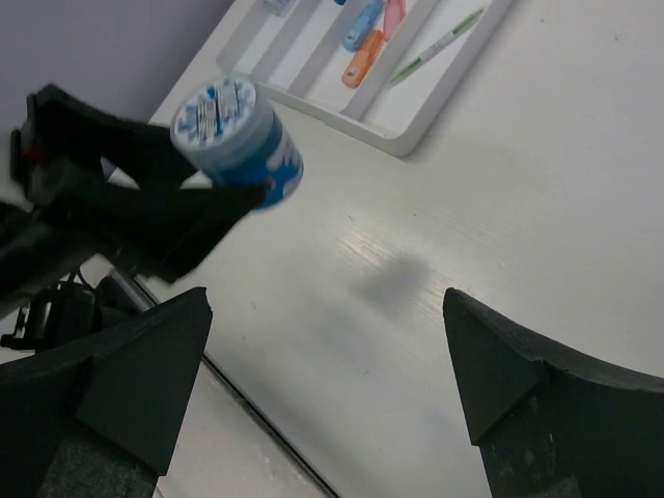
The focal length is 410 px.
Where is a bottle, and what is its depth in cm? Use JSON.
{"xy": [226, 129], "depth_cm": 23.9}
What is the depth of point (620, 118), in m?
0.400
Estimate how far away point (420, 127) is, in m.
0.461
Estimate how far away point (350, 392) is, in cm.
42.4
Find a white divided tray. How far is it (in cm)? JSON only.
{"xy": [294, 54], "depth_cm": 59.6}
